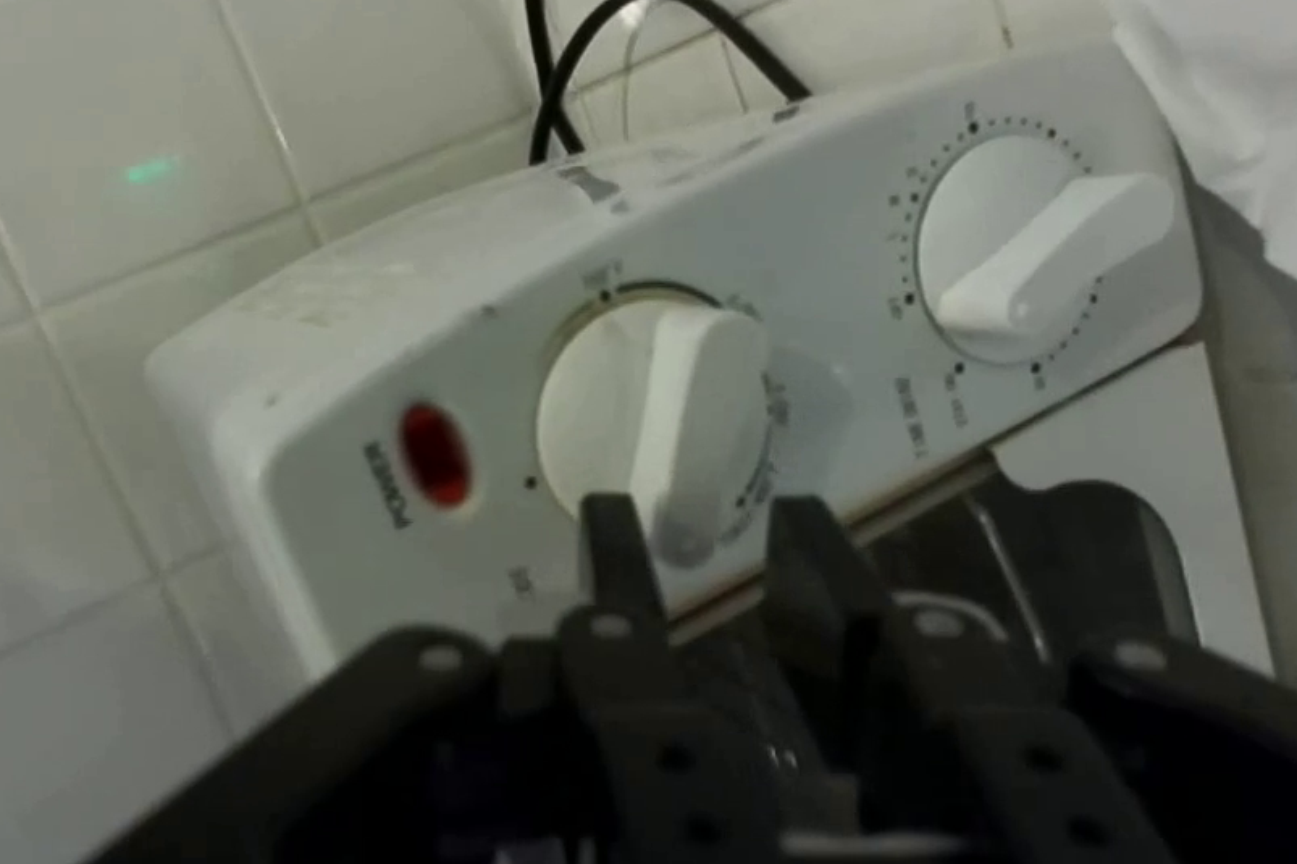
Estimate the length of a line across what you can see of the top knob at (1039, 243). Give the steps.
Real size ≈ 3.1 cm
Edge pixels: (957, 160), (1088, 292)
Apparent size = √((1088 - 957)² + (292 - 160)²) = 186 px
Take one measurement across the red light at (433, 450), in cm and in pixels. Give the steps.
Real size ≈ 1.7 cm
Edge pixels: (416, 404), (454, 505)
Apparent size = √((454 - 416)² + (505 - 404)²) = 108 px
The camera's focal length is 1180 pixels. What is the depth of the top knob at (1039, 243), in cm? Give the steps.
Distance from the camera = focal length · real size / apparent size = 1180 · 3.1 / 186 = 19.7 cm
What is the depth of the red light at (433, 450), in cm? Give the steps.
Distance from the camera = focal length · real size / apparent size = 1180 · 1.7 / 108 = 18.6 cm
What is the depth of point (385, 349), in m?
0.18
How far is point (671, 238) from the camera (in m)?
0.19
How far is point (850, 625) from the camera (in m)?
0.14
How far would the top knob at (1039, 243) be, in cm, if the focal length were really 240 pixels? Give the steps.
Distance from the camera = focal length · real size / apparent size = 240 · 3.1 / 186 = 4.0 cm
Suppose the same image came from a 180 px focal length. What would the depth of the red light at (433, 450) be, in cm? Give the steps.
Distance from the camera = focal length · real size / apparent size = 180 · 1.7 / 108 = 2.8 cm
